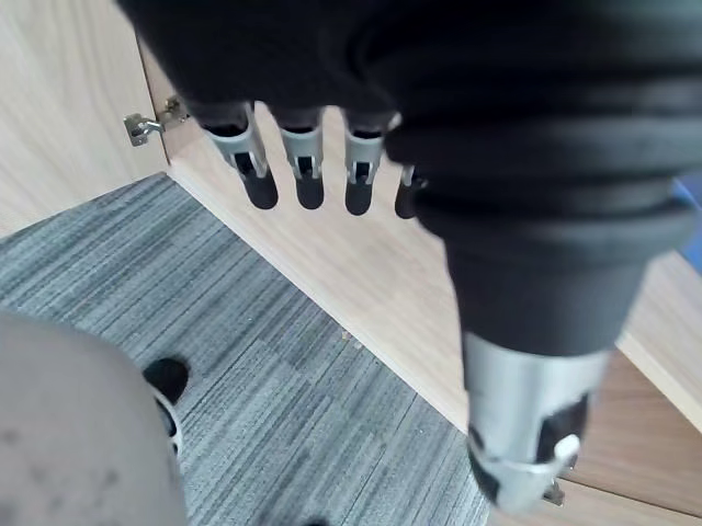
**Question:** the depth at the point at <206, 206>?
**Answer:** 23.0 in.

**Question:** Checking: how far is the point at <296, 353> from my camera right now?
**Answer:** 23.1 in.

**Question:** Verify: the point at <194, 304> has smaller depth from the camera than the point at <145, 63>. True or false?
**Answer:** False.

